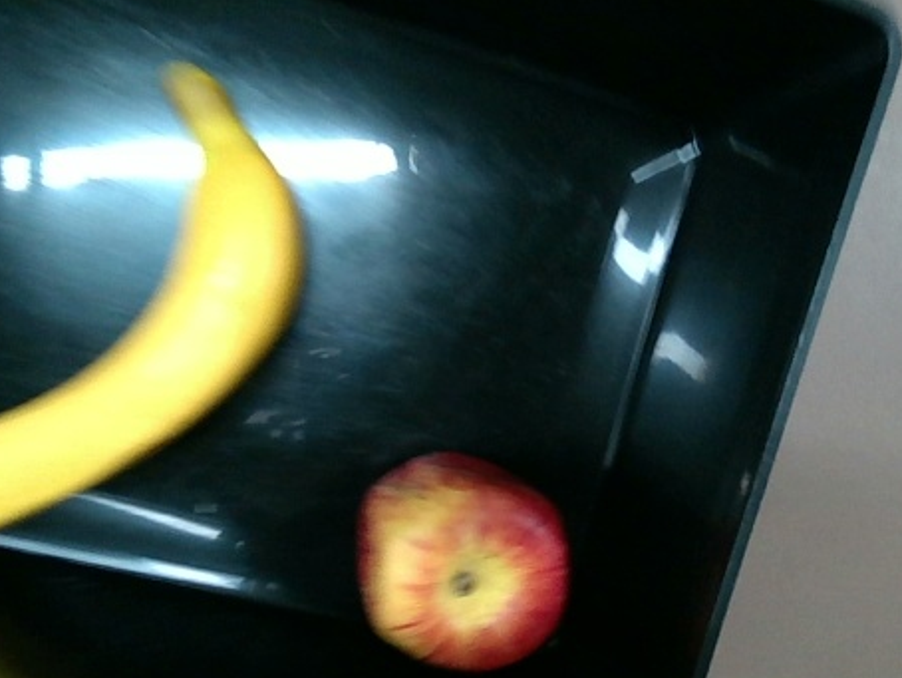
**If this photo were rotated 180 degrees, which side of the smooth curved yellow banana at (221, 309) would the apple at (463, 547) be on: right or left?**
left

**Mirror the photo across its vertical centre line. From the smooth curved yellow banana at (221, 309), which way is the apple at (463, 547) now, right or left?**
left

